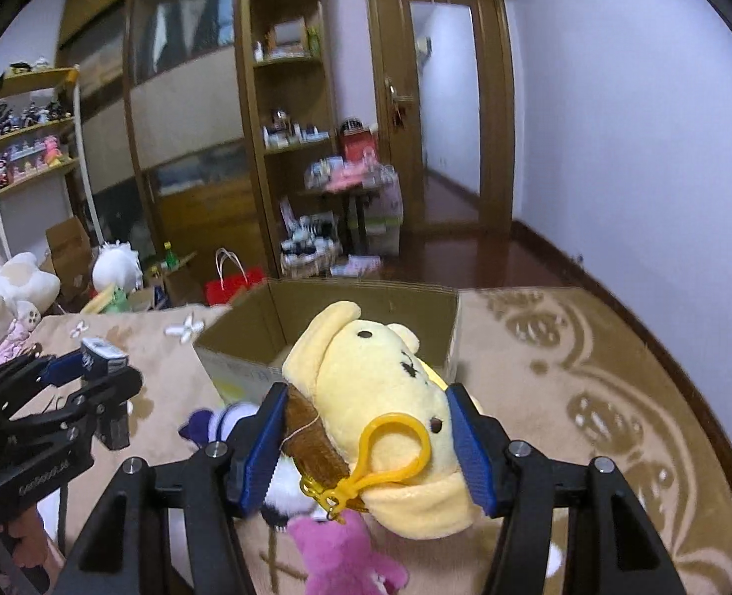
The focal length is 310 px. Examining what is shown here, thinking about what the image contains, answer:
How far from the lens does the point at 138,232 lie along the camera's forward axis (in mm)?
1464

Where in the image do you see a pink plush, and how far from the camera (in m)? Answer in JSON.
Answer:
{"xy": [339, 571], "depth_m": 0.147}

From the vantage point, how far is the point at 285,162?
143.3cm

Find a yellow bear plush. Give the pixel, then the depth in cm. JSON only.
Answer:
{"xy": [379, 403], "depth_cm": 9.6}

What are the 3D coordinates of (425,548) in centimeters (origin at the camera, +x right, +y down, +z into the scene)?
(4.8, 20.0, 18.1)

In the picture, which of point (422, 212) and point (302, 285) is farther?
point (422, 212)

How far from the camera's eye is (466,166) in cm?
187.1

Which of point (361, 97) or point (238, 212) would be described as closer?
point (238, 212)

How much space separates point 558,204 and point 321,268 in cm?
136.4

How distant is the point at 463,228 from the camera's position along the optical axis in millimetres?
2061

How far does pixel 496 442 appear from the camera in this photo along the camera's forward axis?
73 mm

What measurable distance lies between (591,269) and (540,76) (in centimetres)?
117.3

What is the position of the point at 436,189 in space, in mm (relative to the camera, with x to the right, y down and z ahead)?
(480, -744, 1972)

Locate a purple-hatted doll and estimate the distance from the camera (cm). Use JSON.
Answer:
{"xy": [215, 419], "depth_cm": 23.0}

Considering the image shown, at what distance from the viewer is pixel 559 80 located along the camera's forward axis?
1081 mm

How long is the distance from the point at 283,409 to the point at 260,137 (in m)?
1.385

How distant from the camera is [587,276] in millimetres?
1245

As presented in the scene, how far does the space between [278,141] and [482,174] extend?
52.63 inches

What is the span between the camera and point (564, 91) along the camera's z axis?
1079 mm

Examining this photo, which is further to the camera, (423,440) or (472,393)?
(472,393)

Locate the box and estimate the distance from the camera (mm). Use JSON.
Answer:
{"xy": [299, 311], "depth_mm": 389}
